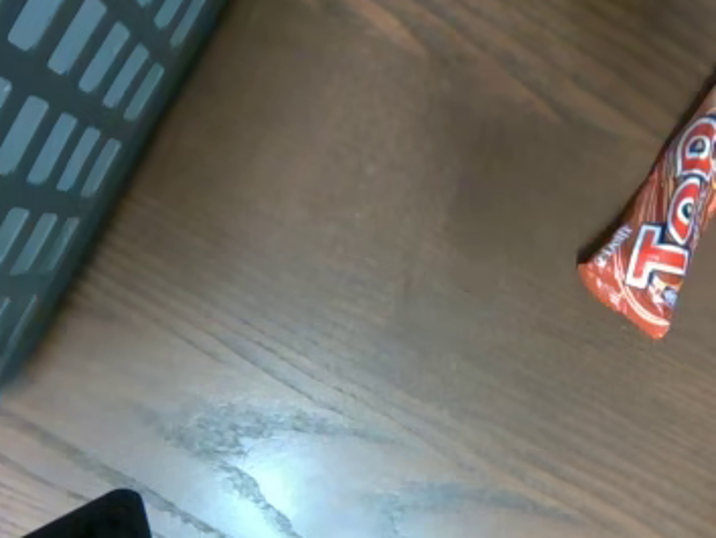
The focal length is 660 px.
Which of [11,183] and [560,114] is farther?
[560,114]

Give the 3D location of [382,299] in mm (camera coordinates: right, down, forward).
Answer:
(13, 16, 337)

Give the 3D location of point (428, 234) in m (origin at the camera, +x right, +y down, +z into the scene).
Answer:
(0.037, -0.017, 0.336)

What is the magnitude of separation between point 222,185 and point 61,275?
0.275 ft

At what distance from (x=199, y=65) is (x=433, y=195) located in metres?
0.134

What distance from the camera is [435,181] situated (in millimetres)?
337

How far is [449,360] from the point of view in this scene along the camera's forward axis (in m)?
0.332

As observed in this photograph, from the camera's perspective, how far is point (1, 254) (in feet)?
0.843

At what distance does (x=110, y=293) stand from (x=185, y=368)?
0.053 m

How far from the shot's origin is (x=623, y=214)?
0.327 m

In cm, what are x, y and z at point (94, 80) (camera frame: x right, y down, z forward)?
(-9.1, -6.6, 25.1)

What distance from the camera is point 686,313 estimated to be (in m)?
0.322

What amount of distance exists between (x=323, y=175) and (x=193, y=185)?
65 mm

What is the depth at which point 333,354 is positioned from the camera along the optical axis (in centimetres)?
33.8

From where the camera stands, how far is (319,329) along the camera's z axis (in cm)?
33.9

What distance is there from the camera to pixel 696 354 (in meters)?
0.320

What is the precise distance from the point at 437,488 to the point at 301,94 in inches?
8.33

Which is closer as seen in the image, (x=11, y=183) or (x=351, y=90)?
(x=11, y=183)

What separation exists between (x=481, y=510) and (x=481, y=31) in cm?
24.6

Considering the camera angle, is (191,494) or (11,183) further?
(191,494)

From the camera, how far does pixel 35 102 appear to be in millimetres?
225
